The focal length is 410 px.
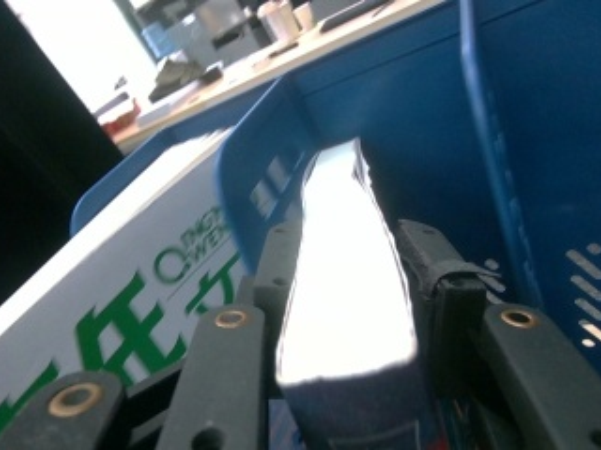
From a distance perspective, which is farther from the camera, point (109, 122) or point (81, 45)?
point (81, 45)

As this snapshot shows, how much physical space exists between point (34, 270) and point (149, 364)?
1.410 m

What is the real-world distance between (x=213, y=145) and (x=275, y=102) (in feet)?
0.118

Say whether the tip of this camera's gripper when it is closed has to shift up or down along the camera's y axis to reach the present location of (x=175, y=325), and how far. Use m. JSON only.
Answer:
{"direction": "down", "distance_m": 0.035}

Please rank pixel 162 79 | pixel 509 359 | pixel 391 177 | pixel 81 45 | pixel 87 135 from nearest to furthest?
pixel 509 359 < pixel 391 177 < pixel 87 135 < pixel 162 79 < pixel 81 45

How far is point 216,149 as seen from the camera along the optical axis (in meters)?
0.183

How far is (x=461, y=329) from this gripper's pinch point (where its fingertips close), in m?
0.044

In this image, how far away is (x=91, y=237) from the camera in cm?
16.1

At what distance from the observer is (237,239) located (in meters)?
0.138

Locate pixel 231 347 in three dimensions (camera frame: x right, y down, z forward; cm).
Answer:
(-1.1, 1.9, 6.5)

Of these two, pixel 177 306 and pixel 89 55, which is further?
pixel 89 55

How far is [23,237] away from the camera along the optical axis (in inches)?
51.79

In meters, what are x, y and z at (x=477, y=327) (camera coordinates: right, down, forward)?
(0.032, 0.019, 0.073)

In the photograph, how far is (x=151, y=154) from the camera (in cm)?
21.8

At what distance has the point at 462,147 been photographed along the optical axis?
185 mm

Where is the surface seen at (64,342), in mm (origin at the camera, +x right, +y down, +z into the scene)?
(-80, 40, 140)

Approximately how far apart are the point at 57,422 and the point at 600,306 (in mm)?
263

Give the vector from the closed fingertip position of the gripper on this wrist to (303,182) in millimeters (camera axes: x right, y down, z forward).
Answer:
(-11, -25, 65)

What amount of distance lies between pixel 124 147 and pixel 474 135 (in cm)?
167.8

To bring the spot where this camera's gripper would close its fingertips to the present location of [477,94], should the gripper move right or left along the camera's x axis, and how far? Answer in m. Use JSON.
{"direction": "right", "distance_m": 0.033}

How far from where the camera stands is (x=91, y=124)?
1311 millimetres

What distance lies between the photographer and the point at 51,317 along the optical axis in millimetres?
137

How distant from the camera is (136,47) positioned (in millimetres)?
3961

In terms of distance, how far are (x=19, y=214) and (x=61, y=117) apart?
34.0 centimetres

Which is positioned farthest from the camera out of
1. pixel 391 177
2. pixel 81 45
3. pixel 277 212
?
pixel 81 45

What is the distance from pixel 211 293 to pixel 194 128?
91 mm

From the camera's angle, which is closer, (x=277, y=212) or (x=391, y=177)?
(x=277, y=212)
